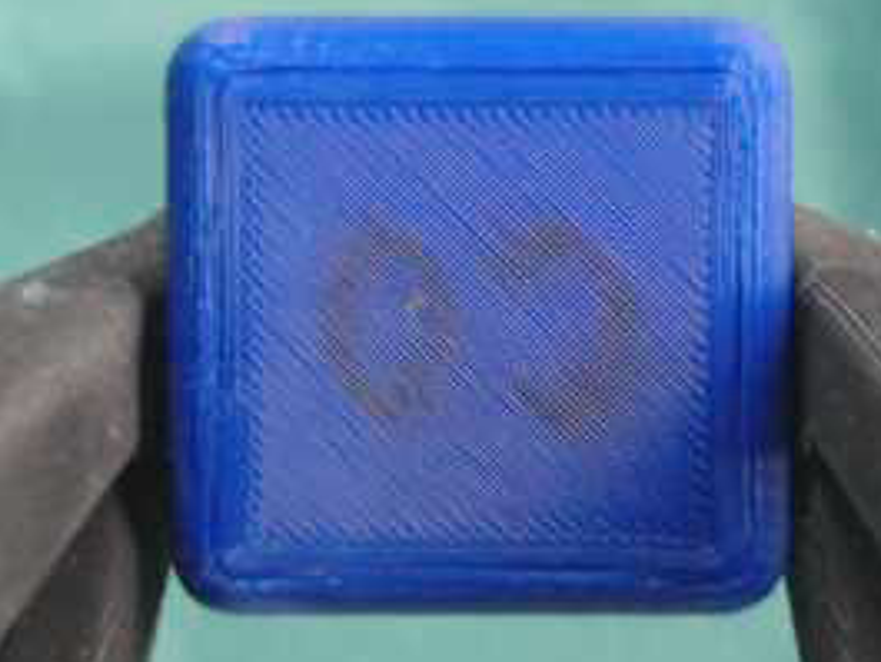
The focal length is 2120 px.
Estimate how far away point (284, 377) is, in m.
0.138
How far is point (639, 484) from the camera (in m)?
0.138
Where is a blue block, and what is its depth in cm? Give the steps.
Location: (487, 251)
Opposite edges: (171, 314), (786, 314)
Size in the image = 786 - 171 = 615 px
Physical size: about 4.0 cm
Distance from the camera = focal length * physical size / size in the image = 2120 * 4.0 / 615 = 13.8 cm
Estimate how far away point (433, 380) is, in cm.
13.9
